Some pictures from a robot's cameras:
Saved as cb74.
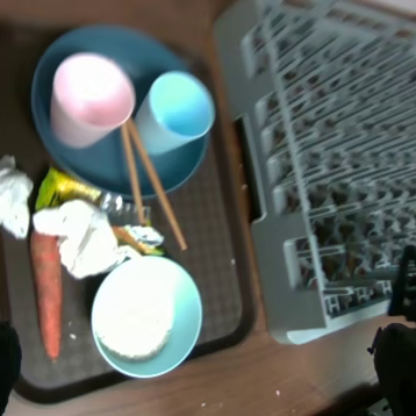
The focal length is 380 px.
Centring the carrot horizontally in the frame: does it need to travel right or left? Right
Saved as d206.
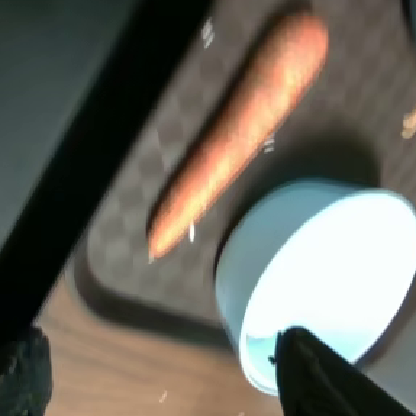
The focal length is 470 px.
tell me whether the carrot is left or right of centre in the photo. Right
